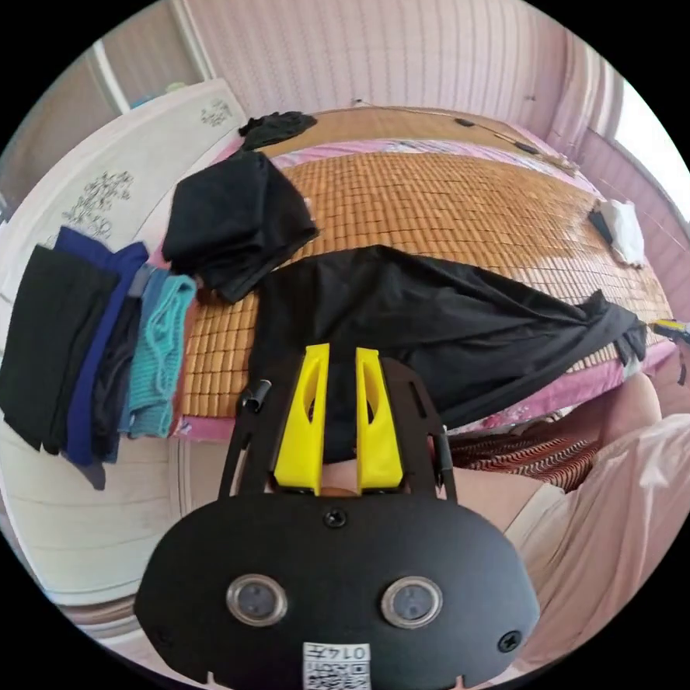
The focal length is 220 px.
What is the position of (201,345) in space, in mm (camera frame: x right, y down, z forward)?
(-257, 0, 344)

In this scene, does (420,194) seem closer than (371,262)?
No

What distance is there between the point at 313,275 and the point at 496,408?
343mm

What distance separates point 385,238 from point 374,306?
0.158 m

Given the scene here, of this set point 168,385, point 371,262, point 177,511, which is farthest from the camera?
point 177,511

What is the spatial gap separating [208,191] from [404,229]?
1.211 ft

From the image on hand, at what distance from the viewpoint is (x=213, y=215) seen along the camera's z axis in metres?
0.264

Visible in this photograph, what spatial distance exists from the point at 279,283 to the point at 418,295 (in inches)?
8.94

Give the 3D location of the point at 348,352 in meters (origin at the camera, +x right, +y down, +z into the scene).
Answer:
(0.005, 0.010, 0.295)

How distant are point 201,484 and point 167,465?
17.5 centimetres

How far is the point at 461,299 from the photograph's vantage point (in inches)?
11.85

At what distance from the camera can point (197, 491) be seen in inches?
26.89

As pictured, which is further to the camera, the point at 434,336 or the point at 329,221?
the point at 329,221

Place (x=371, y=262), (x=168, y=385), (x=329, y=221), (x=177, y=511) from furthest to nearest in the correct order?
(x=177, y=511) → (x=329, y=221) → (x=371, y=262) → (x=168, y=385)

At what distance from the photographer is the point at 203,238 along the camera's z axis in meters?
0.254

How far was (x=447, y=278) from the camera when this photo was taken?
312 millimetres

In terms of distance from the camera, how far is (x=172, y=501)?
0.635 metres

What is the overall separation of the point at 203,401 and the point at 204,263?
220mm

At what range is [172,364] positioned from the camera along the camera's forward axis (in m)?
0.251

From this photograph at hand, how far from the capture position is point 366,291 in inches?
12.89

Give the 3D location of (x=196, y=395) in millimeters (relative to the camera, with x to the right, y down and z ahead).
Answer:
(-250, 84, 312)

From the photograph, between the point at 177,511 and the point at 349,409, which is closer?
the point at 349,409

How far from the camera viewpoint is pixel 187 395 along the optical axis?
315 millimetres
